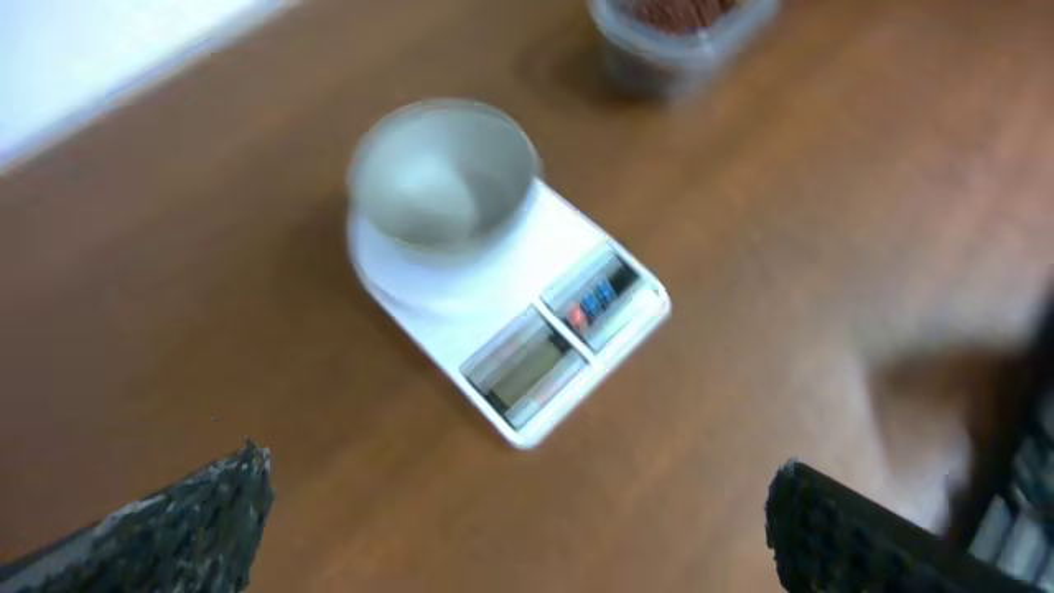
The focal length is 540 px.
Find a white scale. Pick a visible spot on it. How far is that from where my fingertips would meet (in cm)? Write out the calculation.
Where the fingertips would meet: pixel (522, 486), depth ≈ 9.5 cm
White scale: pixel (529, 315), depth ≈ 36.8 cm
Forward = object depth - fingertip depth = 36.8 - 9.5 = 27.3 cm
Right of the fingertips ≈ 0.2 cm
Down from the fingertips ≈ -2.1 cm
Straight-line distance = √(forward² + right² + down²) = √(27.3² + 0.2² + (-2.1)²) = 27.4 cm
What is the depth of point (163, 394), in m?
0.371
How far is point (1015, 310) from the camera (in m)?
0.388
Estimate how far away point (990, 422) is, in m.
0.351
